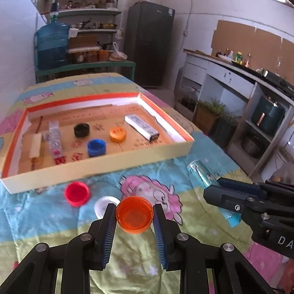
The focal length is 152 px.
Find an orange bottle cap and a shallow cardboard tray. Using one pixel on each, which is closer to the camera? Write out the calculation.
Orange bottle cap: at (134, 217), depth ≈ 12.2 cm
Shallow cardboard tray: at (99, 170), depth ≈ 20.0 cm
Comparison: 12.2 < 20.0
Closer to the camera: orange bottle cap
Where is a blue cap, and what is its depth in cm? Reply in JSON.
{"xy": [96, 148], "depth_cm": 23.4}
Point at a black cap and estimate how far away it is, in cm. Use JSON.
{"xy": [82, 129], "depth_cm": 25.8}
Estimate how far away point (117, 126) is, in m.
0.290
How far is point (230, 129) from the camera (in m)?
1.086
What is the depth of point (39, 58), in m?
0.741
